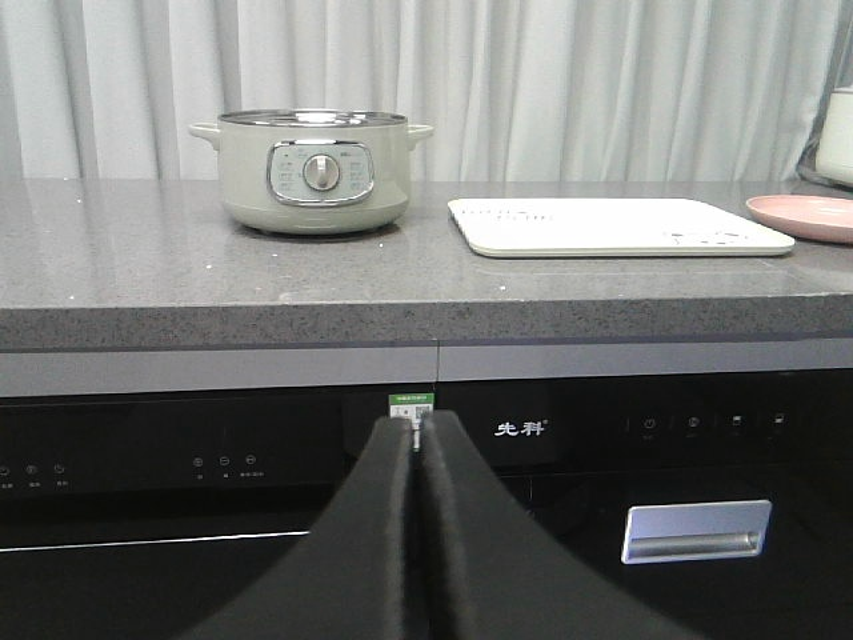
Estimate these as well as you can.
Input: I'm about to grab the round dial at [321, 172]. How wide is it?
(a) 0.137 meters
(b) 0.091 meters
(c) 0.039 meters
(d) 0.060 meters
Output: c
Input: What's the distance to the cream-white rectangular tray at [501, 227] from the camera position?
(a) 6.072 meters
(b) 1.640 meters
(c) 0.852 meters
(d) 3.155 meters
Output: c
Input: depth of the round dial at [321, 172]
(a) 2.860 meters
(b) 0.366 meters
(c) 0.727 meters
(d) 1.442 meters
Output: c
